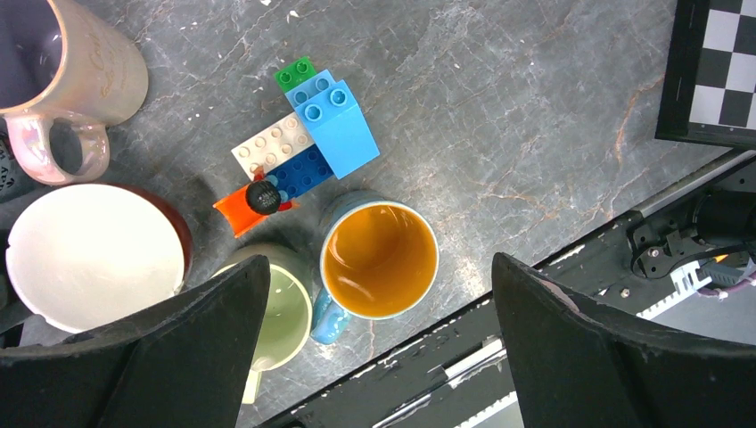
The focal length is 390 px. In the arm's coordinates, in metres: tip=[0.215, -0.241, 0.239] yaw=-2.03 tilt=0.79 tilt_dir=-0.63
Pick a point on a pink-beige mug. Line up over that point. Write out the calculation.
Pink-beige mug: at (71, 64)
Going straight down, the gripper lands at: (342, 210)
Gap right in the image ≈ -0.163 m
Gap up in the image ≈ 0.100 m
Image right, in the arm's axes = (cos(yaw), sin(yaw)) = (cos(-2.03), sin(-2.03)) = (-0.443, -0.896)
Image up, in the arm's axes = (-sin(yaw), cos(yaw)) = (0.896, -0.443)
Move = gap right × image right + gap up × image up = -0.163 × (-0.443, -0.896) + 0.100 × (0.896, -0.443) = (0.162, 0.102) m
Goal = tip + move = (0.215, -0.241) + (0.162, 0.102) = (0.377, -0.139) m
Length of the move = √(0.162² + 0.102²) = 0.191 m
Lined up to begin with (within 0.02 m)? 0.191 ≥ 0.02, so no
